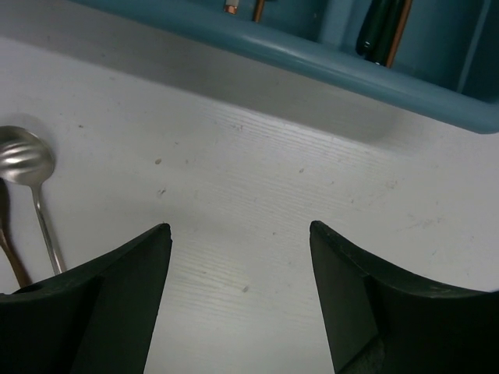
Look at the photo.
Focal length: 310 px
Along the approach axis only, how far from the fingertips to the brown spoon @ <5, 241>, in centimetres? ~5.0 centimetres
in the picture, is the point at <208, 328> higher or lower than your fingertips lower
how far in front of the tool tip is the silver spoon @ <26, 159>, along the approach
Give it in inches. ~3.6 inches
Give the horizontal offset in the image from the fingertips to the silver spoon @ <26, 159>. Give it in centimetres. left by 17.1 centimetres
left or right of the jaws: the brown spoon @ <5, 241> left
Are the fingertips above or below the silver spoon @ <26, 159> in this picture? below
